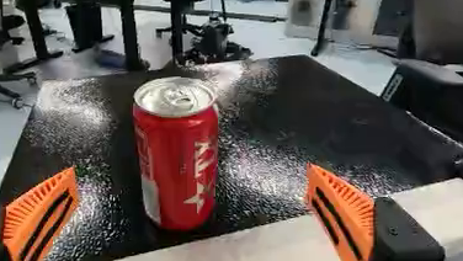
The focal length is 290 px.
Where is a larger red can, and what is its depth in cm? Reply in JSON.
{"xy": [176, 120], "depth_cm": 17.8}
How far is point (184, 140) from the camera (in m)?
0.183
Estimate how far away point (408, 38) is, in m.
1.143
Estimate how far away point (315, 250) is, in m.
0.205
